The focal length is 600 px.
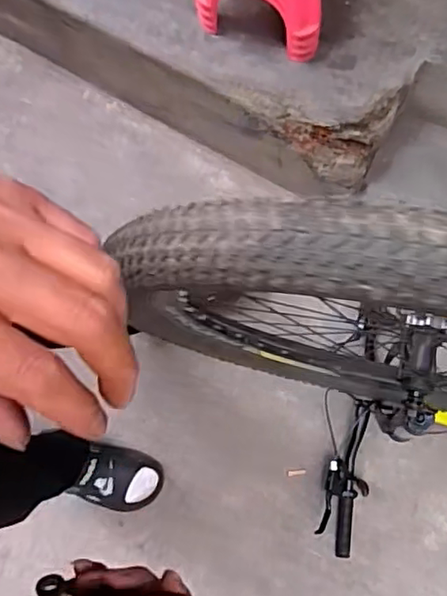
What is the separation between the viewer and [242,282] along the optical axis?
35.8 centimetres

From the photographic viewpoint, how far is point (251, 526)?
4.096 ft

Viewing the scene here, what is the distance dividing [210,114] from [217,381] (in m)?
0.574

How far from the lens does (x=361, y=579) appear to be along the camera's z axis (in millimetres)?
1189

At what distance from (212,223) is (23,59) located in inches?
53.41

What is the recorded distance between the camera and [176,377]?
4.343ft

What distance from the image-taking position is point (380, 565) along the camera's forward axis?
1191 mm

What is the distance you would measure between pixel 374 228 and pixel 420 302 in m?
0.047

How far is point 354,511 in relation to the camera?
121.4 cm

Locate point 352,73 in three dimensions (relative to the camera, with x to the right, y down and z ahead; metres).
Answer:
(0.261, -0.436, 1.149)

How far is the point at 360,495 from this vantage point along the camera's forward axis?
121.1 centimetres

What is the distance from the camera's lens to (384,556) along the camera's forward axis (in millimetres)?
1194

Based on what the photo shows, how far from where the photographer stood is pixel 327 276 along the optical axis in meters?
0.324

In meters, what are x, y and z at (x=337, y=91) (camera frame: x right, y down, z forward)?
(0.229, -0.394, 1.137)

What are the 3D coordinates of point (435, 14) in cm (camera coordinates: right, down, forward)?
(46.4, -60.7, 124.2)
